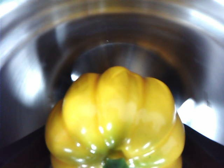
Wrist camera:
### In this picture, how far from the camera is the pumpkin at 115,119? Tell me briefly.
The depth at the pumpkin at 115,119 is 69mm.

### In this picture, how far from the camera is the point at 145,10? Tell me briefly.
The depth at the point at 145,10 is 102mm.

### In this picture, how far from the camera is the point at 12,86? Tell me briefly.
The depth at the point at 12,86 is 116mm.

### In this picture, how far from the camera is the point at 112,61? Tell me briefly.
The depth at the point at 112,61 is 131mm.

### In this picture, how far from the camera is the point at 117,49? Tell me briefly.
The depth at the point at 117,49 is 124mm.

